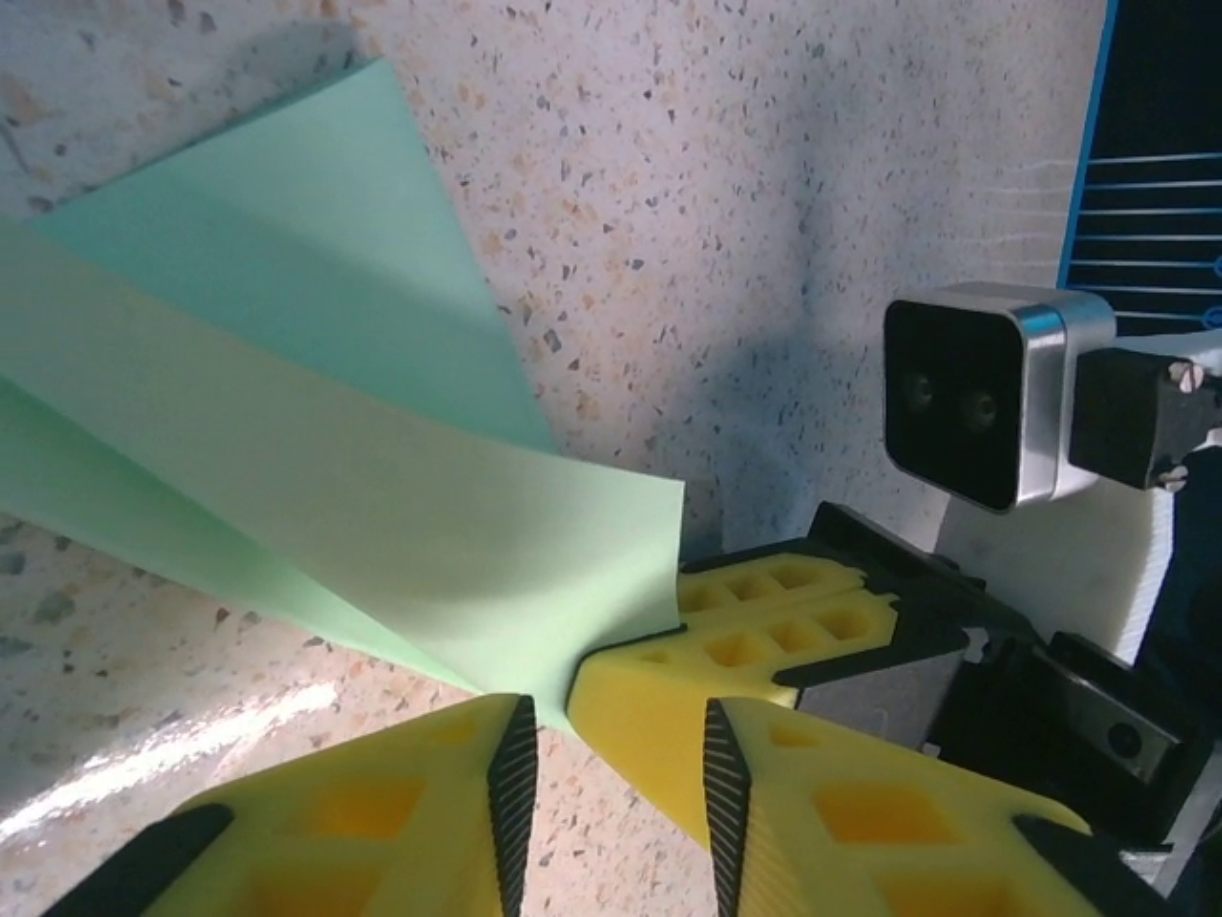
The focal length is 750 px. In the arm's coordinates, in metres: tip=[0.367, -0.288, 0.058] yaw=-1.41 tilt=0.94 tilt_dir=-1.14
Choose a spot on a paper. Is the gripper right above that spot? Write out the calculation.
Paper: at (510, 558)
Going straight down, the gripper lands at: (434, 643)
Gap right in the picture ≈ 0.012 m
Gap up in the picture ≈ 0.012 m
Picture right, in the arm's axes = (cos(yaw), sin(yaw)) = (cos(-1.41), sin(-1.41)) = (0.160, -0.987)
Picture up, in the arm's axes = (-sin(yaw), cos(yaw)) = (0.987, 0.160)
Move = gap right × picture right + gap up × picture up = 0.012 × (0.160, -0.987) + 0.012 × (0.987, 0.160) = (0.014, -0.010) m
Target = tip + move = (0.367, -0.288) + (0.014, -0.010) = (0.381, -0.298) m
Length of the move = √(0.014² + (-0.010)²) = 0.017 m
Lined up (within 0.02 m)? 0.017 < 0.02, so yes
